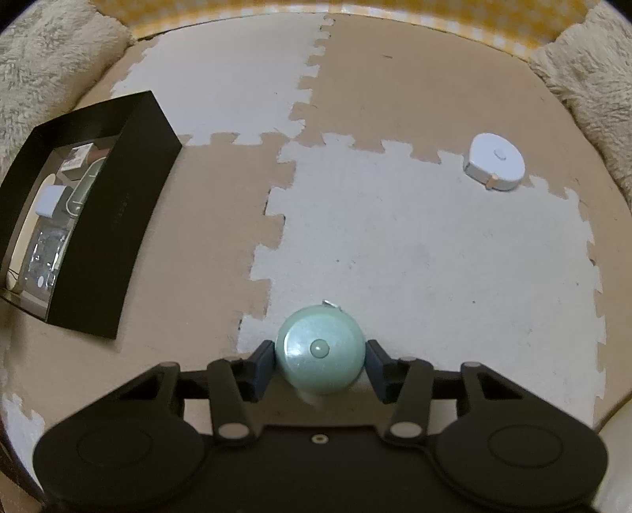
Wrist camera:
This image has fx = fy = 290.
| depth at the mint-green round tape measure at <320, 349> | 13.0 centimeters. |
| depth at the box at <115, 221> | 15.9 centimeters. |
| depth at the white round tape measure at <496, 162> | 19.3 centimeters. |
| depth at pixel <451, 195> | 20.1 centimeters. |
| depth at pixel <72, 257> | 12.3 centimeters. |
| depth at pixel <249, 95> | 24.2 centimeters. |
